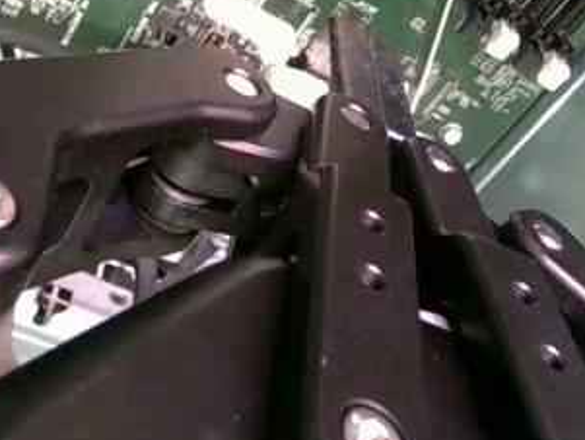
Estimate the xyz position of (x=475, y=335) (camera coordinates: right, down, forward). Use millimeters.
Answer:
(22, 14, 95)

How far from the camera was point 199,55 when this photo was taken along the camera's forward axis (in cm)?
11.7

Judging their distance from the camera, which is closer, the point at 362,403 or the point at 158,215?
the point at 362,403

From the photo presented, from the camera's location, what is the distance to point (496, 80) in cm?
25.1

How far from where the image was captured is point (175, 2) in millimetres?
229

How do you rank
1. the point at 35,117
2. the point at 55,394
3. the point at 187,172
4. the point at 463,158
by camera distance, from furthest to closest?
the point at 463,158 > the point at 187,172 > the point at 35,117 > the point at 55,394

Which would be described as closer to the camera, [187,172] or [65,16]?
[187,172]

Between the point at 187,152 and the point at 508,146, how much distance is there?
0.584 ft

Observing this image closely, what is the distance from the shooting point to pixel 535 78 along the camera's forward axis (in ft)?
0.77

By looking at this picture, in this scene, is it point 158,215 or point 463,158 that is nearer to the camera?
point 158,215

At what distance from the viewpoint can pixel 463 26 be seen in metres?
0.22

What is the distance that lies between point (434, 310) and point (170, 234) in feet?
0.13

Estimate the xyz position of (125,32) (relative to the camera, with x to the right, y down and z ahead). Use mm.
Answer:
(-52, -58, 235)

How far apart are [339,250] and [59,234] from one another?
0.04m

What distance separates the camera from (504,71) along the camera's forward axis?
0.817ft

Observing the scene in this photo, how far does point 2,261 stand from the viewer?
70 mm

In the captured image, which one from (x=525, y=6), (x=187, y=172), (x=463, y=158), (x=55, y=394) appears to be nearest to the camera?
(x=55, y=394)

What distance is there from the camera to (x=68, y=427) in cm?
6.4

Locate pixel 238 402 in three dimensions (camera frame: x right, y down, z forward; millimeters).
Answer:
(-5, 17, 75)

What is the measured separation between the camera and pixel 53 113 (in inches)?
3.50

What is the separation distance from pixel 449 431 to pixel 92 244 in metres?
0.05
